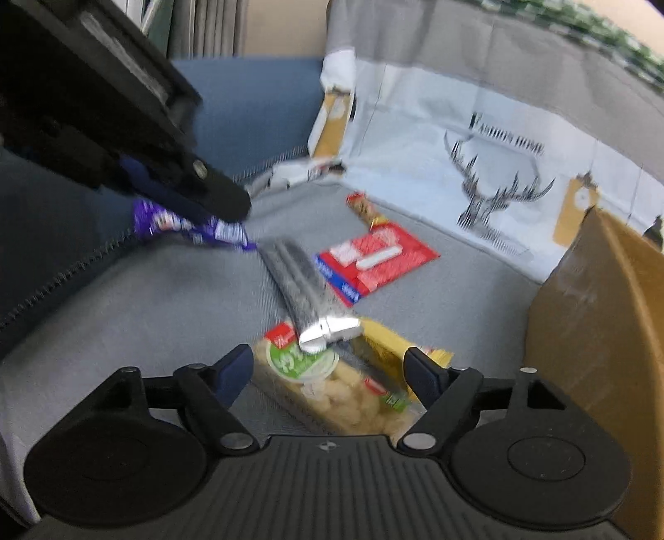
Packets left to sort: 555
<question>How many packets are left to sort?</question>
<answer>There are 555 packets left to sort.</answer>
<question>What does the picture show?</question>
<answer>A black gripper is over several snack packets on a grey padded surface, with a cardboard box on the right and a cloth with a stag print behind.</answer>
<question>Please report the distance between the lens and the small red-brown bar seen at (364, 210). (in cm)</question>
<answer>34.8</answer>
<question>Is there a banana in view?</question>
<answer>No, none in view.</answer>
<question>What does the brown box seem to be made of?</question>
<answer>Cardboard.</answer>
